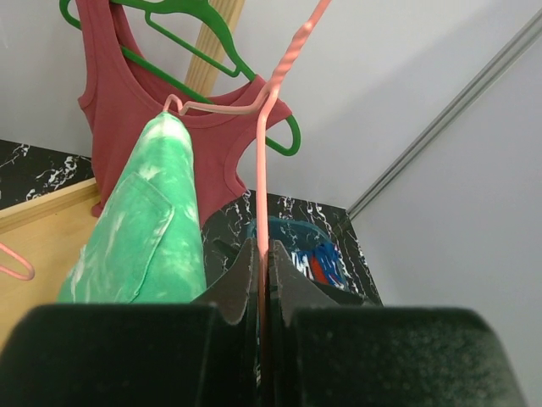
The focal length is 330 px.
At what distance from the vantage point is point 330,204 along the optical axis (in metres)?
1.121

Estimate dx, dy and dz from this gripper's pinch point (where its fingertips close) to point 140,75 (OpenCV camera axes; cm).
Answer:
(-20.7, -22.6, 37.0)

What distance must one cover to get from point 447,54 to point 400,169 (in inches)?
13.33

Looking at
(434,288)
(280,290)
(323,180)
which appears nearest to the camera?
(280,290)

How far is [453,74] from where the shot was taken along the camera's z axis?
785 millimetres

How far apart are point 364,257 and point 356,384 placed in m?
1.054

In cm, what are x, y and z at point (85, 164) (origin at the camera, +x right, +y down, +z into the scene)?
(-44.5, -9.9, 78.3)

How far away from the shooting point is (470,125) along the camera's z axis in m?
0.825

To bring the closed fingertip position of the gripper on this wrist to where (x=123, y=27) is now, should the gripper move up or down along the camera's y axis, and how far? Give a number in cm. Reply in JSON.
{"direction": "up", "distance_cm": 28.1}

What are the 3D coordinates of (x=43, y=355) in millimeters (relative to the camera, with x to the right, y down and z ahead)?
(-21, 14, 30)

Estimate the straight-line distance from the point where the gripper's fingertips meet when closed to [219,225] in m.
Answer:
0.714

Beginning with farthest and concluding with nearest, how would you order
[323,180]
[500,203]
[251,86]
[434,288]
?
[323,180] → [434,288] → [500,203] → [251,86]

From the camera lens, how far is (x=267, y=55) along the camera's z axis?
67.9 centimetres

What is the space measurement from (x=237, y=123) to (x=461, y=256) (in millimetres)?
630

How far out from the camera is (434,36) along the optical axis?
70.3 centimetres

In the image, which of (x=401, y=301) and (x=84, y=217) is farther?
(x=401, y=301)

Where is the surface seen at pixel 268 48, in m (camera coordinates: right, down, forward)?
(-0.008, -0.321, 0.668)

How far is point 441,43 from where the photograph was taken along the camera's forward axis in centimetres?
72.0

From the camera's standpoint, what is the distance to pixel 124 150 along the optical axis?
0.593 m

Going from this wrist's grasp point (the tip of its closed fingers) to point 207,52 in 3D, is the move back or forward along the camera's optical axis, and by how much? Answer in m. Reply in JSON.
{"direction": "forward", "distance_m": 0.353}

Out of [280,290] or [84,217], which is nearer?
[280,290]

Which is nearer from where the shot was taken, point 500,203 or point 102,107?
point 102,107

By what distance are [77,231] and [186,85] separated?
0.375m

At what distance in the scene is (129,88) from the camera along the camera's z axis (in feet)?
1.712

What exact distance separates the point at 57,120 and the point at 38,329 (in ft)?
2.749

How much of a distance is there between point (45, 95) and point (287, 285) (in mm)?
778

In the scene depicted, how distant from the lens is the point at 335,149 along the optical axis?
923 millimetres
